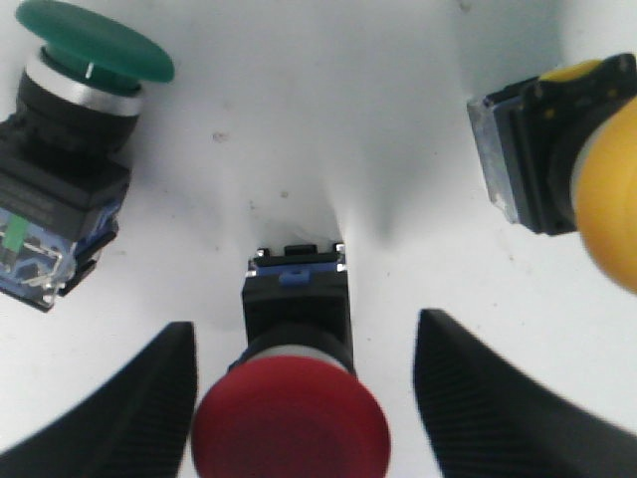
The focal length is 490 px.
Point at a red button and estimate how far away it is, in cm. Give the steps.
Position in the image: (284, 417)
Opposite edges: (195, 417), (383, 417)
Size in pixels = 383 - 195 = 188 px
Real size: about 3.5 cm
Depth = focal length * real size / size in pixels = 490 * 3.5 / 188 = 9.1 cm
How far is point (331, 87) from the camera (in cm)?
14.7
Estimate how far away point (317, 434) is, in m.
0.089
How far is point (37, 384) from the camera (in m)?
0.177
